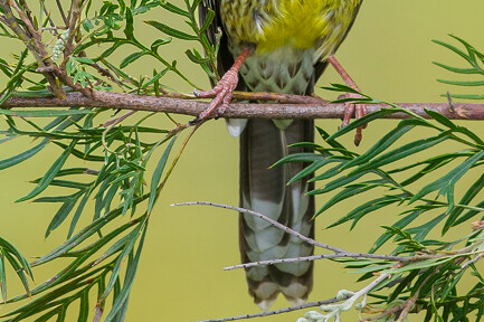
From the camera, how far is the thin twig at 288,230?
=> around 76.6cm
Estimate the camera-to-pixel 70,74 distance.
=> around 84.2cm
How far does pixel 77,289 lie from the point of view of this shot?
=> around 87.3cm
